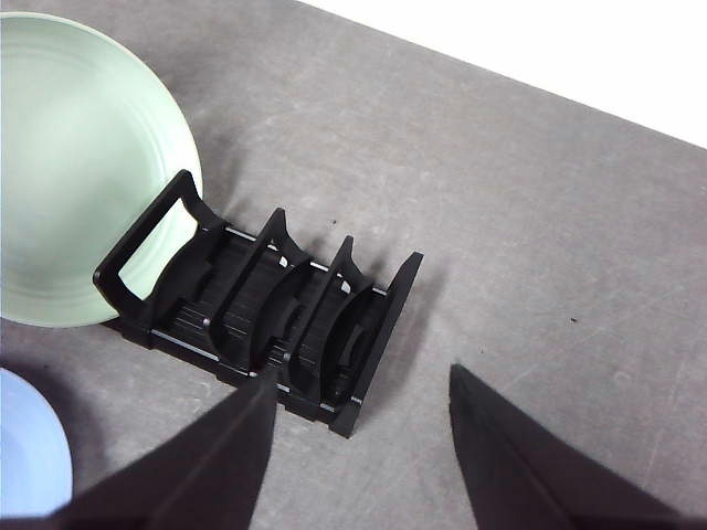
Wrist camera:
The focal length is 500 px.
lateral correction for the pale green plate at (96, 137): left
lateral correction for the blue plate at (35, 458): left
lateral correction for the black rack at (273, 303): left
